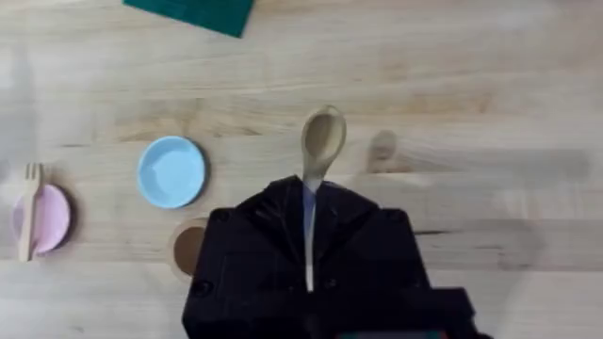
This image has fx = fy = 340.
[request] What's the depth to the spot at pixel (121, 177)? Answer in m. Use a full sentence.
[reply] The depth of the spot at pixel (121, 177) is 0.40 m.
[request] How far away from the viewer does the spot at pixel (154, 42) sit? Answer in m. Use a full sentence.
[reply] The estimated depth of the spot at pixel (154, 42) from the camera is 0.40 m.
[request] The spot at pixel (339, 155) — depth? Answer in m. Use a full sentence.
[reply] Looking through the camera, the spot at pixel (339, 155) is about 0.35 m away.
